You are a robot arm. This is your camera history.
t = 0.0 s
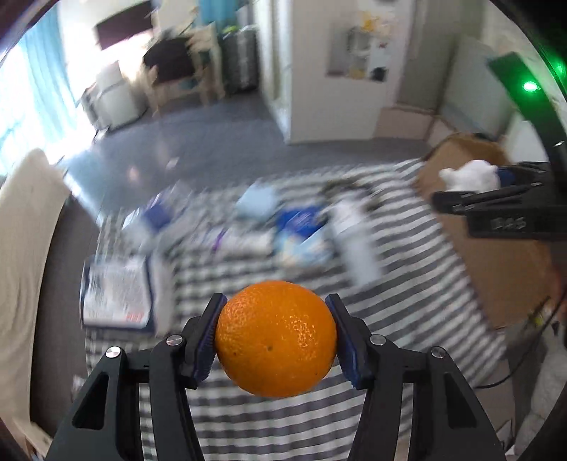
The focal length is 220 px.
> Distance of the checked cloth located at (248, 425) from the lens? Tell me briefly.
Estimated at 15.2 centimetres.
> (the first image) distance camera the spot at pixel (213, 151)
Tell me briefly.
Around 125.1 centimetres.
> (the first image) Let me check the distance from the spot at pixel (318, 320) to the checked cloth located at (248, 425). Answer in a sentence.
The distance is about 16.3 centimetres.
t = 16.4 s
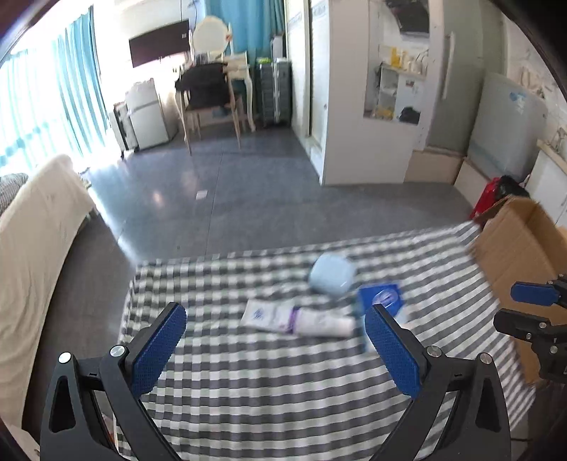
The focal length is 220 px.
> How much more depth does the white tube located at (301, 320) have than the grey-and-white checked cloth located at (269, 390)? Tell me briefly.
by 3.8 centimetres
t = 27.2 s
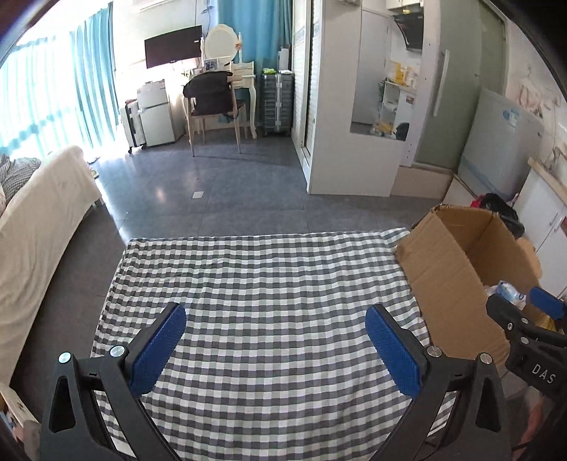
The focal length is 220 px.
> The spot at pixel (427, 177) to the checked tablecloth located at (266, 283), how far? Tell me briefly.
About 164.6 centimetres apart.
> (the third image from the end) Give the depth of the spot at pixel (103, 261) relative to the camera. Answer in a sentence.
Its depth is about 19.6 centimetres.
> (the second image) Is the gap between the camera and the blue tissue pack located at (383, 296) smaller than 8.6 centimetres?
no
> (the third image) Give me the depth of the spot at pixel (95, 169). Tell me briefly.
198.9 centimetres from the camera.
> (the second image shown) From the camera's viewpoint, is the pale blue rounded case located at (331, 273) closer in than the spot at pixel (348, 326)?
no
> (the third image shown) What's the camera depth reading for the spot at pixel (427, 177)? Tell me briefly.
132.4 centimetres.
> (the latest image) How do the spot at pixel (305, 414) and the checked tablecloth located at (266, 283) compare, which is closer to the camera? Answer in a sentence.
The nearer one is the spot at pixel (305, 414).
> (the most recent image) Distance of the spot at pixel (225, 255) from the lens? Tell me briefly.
36.4 centimetres, roughly.
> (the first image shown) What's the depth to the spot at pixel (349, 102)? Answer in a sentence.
I'd estimate 105.6 centimetres.
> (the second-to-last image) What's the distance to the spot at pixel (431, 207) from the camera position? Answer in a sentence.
It's roughly 114.6 centimetres from the lens.
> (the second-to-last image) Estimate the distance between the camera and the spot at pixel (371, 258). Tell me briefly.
About 26.5 centimetres.
